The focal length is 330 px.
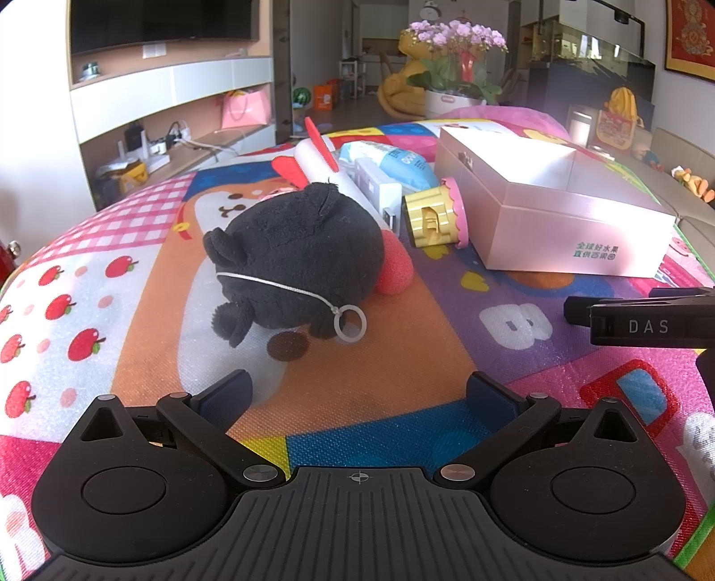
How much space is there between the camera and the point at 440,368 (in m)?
0.164

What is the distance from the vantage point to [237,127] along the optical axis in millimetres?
1961

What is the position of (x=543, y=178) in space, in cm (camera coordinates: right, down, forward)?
(23.8, -14.9, 36.4)

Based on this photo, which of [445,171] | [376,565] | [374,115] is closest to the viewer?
[376,565]

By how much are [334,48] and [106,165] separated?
4543 mm

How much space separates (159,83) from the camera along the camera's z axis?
3.299ft

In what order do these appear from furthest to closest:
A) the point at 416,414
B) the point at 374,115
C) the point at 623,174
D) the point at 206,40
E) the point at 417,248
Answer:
1. the point at 374,115
2. the point at 206,40
3. the point at 623,174
4. the point at 417,248
5. the point at 416,414

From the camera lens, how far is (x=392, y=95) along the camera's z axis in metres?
1.751

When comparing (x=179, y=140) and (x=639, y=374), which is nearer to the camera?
(x=639, y=374)

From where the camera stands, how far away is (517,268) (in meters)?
0.224

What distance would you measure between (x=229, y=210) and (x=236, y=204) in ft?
0.044

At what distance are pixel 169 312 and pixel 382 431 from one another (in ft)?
0.500

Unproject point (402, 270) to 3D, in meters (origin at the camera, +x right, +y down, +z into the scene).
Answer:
(0.026, -0.015, 0.199)

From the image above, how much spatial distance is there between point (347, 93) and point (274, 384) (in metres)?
5.398

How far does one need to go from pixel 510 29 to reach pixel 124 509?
5924 mm

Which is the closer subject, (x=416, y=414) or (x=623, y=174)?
(x=416, y=414)

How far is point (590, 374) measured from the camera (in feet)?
0.510

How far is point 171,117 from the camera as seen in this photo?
4.870ft

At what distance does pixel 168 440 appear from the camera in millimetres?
81

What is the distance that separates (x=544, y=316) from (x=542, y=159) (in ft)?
0.853

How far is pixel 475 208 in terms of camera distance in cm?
24.1

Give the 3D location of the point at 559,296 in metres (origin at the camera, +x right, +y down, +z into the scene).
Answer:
(0.145, 0.001, 0.210)

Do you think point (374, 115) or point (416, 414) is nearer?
point (416, 414)
